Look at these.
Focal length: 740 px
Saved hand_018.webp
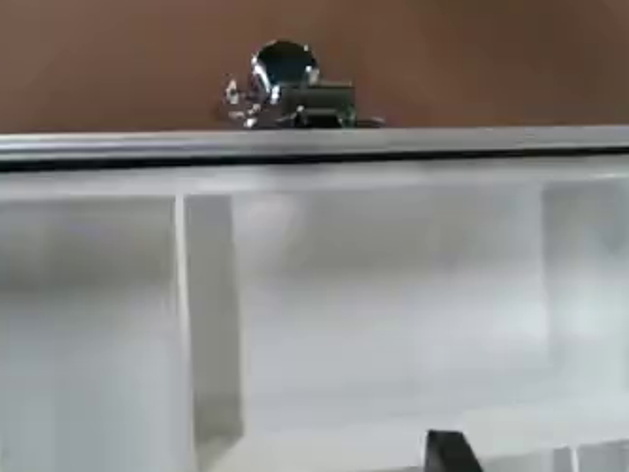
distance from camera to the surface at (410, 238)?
Maybe 21.3 centimetres.
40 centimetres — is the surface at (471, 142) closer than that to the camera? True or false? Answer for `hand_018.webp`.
True
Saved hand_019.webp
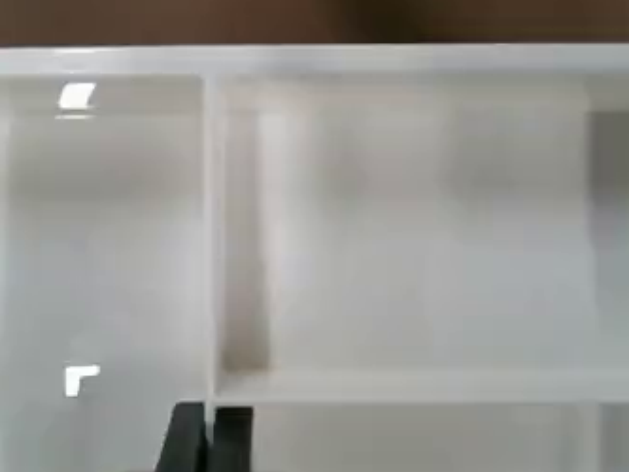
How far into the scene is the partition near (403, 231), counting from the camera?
It's roughly 19.3 centimetres from the lens.
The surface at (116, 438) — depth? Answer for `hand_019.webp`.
18.6 centimetres or so.
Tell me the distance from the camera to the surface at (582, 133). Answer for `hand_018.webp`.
Approximately 18.5 centimetres.
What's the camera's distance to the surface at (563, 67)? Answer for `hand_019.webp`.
The camera is 16.2 centimetres from the surface at (563, 67).
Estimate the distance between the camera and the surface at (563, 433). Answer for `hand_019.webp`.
It's about 20.0 centimetres away.
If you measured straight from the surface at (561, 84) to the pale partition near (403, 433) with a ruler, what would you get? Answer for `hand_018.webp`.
Roughly 17.8 centimetres.
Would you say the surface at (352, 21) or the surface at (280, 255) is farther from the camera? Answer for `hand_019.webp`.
The surface at (352, 21) sits farther back.
